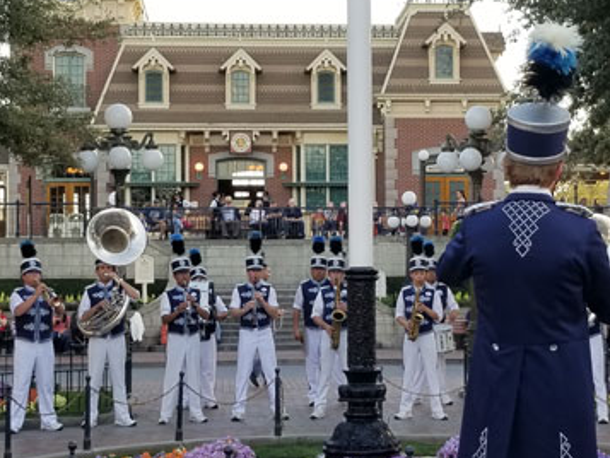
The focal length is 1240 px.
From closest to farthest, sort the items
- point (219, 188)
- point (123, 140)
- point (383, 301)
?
1. point (123, 140)
2. point (383, 301)
3. point (219, 188)

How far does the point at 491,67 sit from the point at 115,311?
1313 inches

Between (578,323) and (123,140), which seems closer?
(578,323)

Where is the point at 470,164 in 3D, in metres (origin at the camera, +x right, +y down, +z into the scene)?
(2.53, -0.98, 19.03)

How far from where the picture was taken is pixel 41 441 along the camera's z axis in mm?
14867

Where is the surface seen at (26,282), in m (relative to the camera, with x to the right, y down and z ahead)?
(-3.49, 0.68, 15.67)

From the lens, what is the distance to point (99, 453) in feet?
42.0

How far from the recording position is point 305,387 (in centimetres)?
2121

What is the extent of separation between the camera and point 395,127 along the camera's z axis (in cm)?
4667

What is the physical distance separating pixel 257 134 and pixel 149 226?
10.6 meters

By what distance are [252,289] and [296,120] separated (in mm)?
29729

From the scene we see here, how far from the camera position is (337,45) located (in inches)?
1891

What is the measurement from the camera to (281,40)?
1880 inches

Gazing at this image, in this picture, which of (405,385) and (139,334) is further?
(139,334)

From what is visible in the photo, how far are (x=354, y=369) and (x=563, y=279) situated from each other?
5.43 meters

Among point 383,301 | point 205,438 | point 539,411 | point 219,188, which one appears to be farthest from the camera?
point 219,188

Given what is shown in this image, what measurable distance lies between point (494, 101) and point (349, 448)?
37.4 metres

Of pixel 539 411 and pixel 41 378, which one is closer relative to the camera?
pixel 539 411

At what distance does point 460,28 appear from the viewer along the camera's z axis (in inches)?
1854

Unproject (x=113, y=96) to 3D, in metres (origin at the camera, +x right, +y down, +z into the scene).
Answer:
(-7.01, -4.85, 46.12)

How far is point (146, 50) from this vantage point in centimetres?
4698

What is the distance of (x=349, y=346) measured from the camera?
34.8ft

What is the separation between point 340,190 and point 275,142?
9.90 feet
